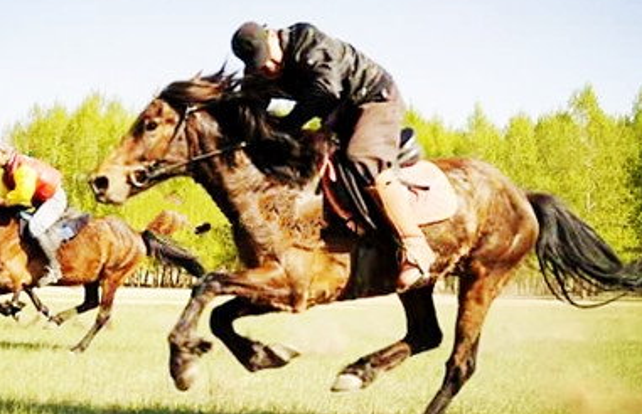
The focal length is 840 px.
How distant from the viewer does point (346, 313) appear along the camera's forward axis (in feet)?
45.6

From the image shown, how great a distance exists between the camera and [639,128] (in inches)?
253

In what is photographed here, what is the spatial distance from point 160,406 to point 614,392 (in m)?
3.36

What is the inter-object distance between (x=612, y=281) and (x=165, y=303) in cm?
658

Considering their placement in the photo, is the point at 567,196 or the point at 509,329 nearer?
the point at 567,196

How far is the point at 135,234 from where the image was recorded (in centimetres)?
801

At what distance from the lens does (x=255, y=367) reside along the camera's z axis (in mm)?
3996

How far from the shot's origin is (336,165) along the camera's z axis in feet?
13.5

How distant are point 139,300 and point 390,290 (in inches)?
215

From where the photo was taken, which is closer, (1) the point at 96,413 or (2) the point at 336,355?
(1) the point at 96,413

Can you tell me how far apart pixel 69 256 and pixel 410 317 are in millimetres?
3979

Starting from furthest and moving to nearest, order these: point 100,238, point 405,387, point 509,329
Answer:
point 509,329 > point 100,238 > point 405,387

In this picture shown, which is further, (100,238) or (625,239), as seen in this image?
(100,238)

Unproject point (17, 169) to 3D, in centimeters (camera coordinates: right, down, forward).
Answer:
(-212, -27, 577)

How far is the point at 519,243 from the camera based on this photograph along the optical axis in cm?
484

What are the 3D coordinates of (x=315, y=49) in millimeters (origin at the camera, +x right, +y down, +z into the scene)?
(-24, -700, 3776)

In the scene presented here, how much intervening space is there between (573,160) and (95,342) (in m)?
4.73

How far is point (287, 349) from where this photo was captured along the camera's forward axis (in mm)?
4034

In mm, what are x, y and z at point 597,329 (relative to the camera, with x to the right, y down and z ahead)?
(4132, 1838, 13052)

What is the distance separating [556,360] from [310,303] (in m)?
5.14

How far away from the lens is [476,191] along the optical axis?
15.3 ft

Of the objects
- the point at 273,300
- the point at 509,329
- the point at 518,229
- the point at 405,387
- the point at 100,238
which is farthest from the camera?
the point at 509,329

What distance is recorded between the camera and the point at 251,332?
10.3m
